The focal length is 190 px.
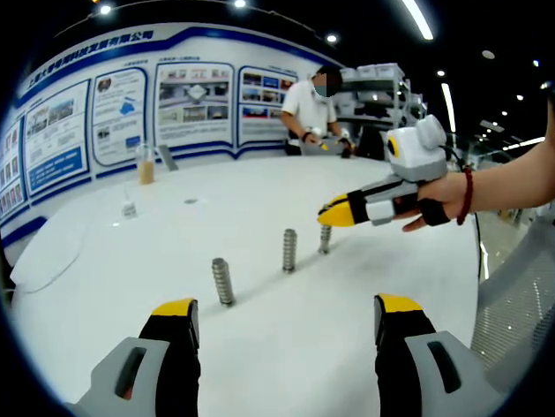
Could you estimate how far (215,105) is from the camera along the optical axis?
1.880m

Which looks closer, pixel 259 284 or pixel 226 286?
pixel 226 286

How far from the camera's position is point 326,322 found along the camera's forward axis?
15.3 cm

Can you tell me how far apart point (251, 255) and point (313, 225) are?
140 mm

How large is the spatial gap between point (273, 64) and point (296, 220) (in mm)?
2642

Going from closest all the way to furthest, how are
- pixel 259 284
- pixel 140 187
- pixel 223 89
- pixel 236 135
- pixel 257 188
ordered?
pixel 259 284, pixel 257 188, pixel 140 187, pixel 223 89, pixel 236 135

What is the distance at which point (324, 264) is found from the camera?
0.789ft

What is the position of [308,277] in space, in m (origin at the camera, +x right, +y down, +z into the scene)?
(0.038, 0.085, 0.217)

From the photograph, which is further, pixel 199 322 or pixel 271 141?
pixel 271 141

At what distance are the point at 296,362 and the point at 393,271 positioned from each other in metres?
0.181

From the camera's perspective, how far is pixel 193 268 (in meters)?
0.227

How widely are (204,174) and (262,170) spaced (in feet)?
0.858

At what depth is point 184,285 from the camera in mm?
195

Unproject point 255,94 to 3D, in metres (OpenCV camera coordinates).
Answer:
(-0.296, -1.480, 2.116)

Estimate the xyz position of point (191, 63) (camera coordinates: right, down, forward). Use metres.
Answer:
(-0.984, -1.652, 1.483)

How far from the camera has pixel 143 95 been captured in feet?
4.362

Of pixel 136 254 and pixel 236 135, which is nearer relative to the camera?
pixel 136 254

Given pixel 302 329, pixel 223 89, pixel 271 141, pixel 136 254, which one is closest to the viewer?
pixel 302 329

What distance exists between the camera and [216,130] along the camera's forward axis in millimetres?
2011

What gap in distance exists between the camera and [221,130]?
2045 millimetres

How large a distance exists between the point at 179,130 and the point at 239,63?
113.2cm

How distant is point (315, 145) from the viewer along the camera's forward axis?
147.9 centimetres

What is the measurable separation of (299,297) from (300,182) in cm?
49.5
